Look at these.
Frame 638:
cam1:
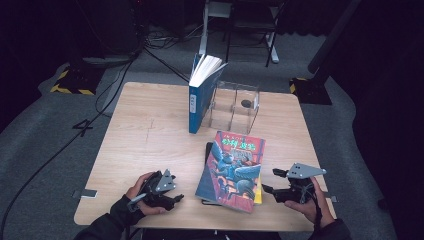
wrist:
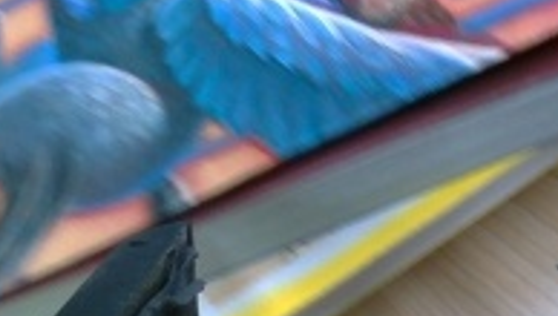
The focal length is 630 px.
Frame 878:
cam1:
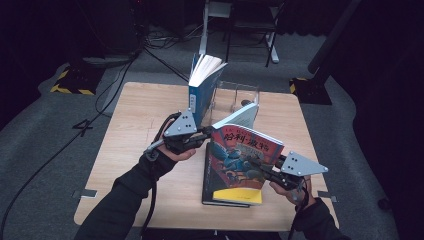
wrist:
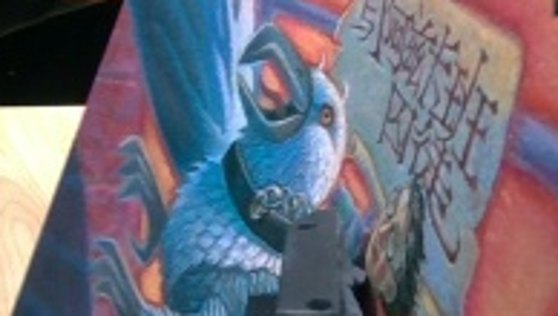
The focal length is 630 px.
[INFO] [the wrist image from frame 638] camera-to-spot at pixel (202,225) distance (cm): 12.0
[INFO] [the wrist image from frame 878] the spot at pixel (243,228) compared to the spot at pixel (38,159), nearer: spot at pixel (243,228)
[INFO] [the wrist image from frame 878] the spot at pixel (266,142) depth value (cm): 13.8
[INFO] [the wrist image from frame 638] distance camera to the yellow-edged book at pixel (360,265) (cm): 13.2
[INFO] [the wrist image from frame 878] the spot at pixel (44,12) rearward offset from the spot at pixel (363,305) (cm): 17.4
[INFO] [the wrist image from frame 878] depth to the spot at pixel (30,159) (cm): 48.4
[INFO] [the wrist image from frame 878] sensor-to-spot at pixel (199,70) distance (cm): 15.9
